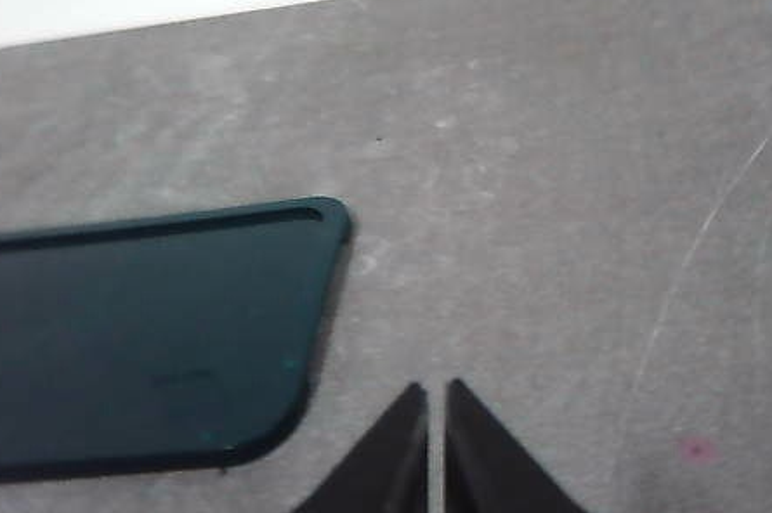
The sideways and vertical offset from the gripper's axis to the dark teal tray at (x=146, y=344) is 4.8 in left and 3.8 in down.
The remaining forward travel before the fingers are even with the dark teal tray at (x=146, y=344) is 7.3 in.
